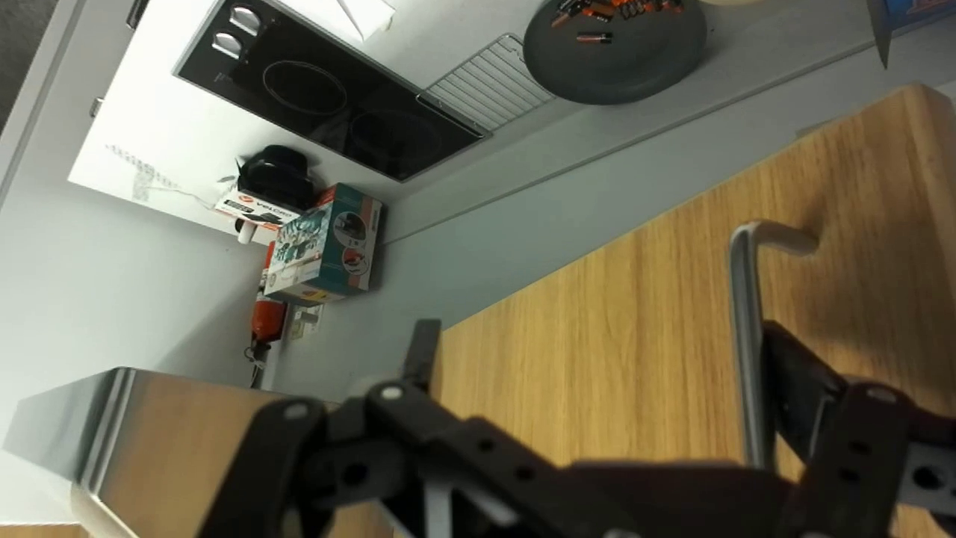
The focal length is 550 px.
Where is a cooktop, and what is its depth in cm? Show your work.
Location: (328, 90)
Edges: (202, 27), (455, 154)
Size in pixels = √((455 − 202)² + (154 − 27)²) = 283 px
Physical size ≈ 49.1 cm
Distance from the camera = focal length × physical size / size in pixels = 550 × 49.1 / 283 = 95.4 cm
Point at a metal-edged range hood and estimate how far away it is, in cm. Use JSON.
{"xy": [96, 433], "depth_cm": 36.8}
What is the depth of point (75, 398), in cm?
45.5
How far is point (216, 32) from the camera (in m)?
0.856
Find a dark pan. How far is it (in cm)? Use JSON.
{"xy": [615, 54], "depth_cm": 82.0}
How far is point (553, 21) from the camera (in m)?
0.770
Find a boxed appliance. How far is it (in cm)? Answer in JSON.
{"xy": [326, 247], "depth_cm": 124.8}
